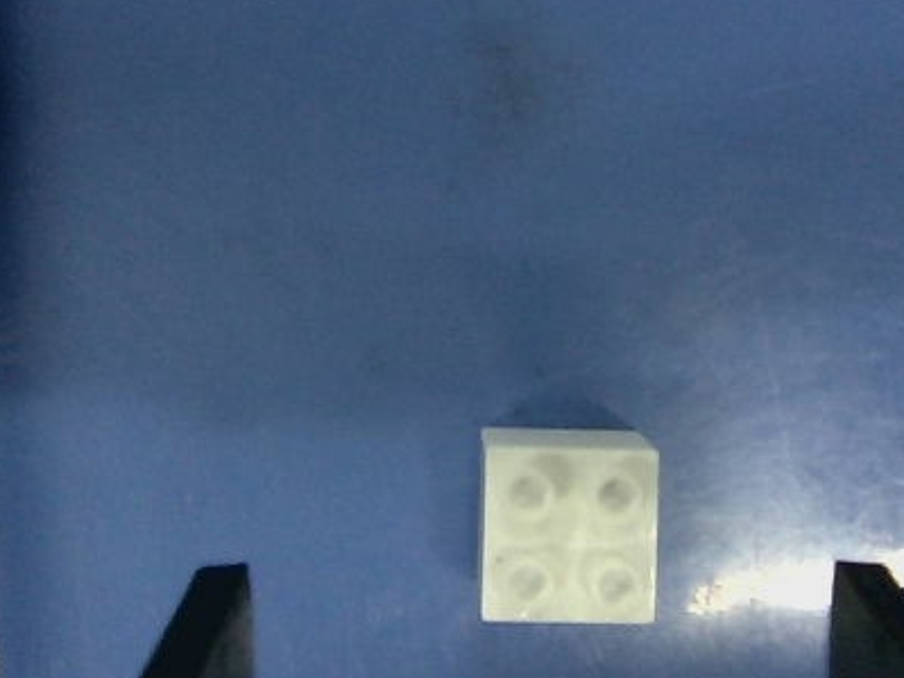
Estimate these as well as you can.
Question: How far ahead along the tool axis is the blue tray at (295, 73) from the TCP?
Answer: 5.7 cm forward.

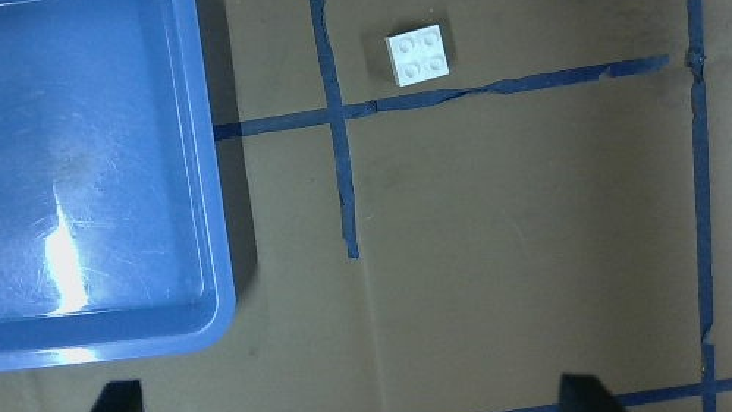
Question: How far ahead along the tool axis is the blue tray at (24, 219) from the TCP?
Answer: 30.6 cm forward.

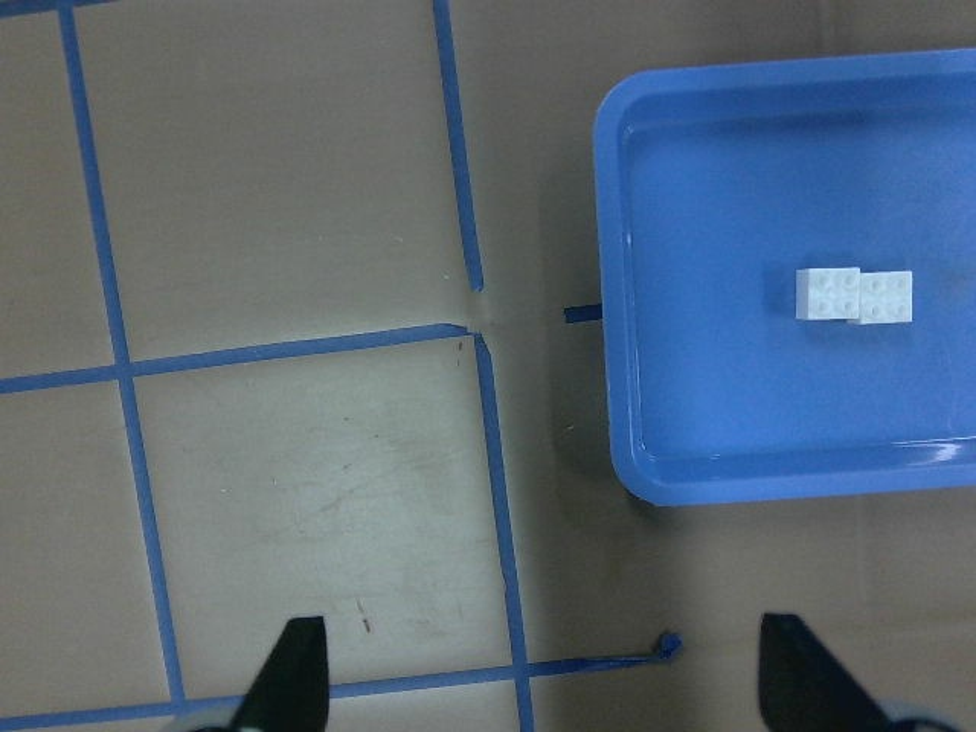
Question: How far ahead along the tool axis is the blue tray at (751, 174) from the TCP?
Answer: 31.1 cm forward.

